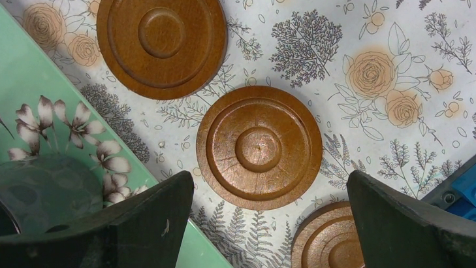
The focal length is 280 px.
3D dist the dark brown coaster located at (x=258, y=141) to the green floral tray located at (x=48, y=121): 20 cm
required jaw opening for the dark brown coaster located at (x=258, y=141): 11 cm
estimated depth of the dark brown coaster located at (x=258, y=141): 25 cm
